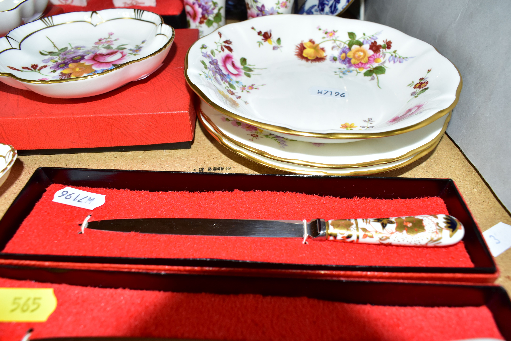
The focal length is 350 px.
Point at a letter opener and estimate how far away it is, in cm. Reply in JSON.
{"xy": [305, 229], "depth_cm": 20.8}
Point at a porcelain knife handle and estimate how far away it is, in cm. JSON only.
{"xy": [398, 230], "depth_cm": 20.4}
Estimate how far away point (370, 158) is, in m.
0.233
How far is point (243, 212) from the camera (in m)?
0.231
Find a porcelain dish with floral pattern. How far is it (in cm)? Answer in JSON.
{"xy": [322, 77], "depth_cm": 31.1}
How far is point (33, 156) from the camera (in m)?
0.286
